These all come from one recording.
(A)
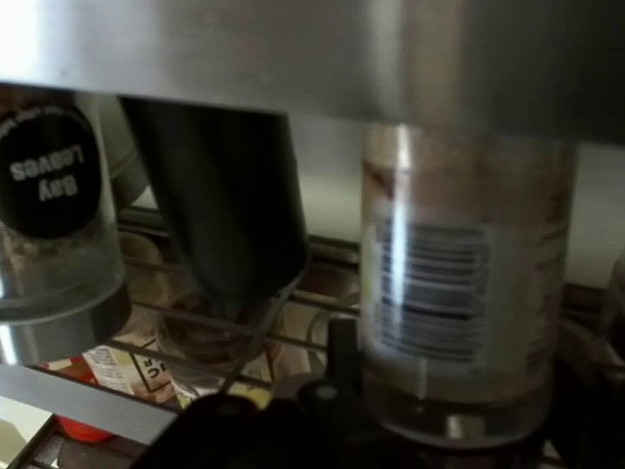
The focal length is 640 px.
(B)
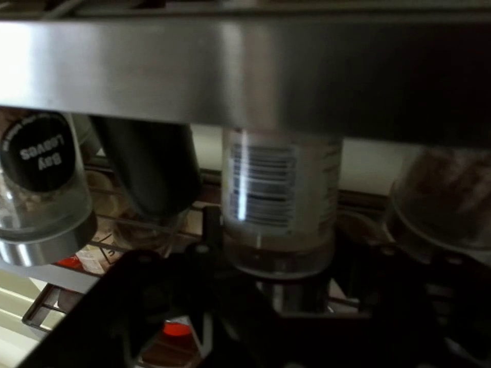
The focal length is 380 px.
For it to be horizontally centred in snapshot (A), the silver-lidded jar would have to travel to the right.
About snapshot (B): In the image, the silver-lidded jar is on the left.
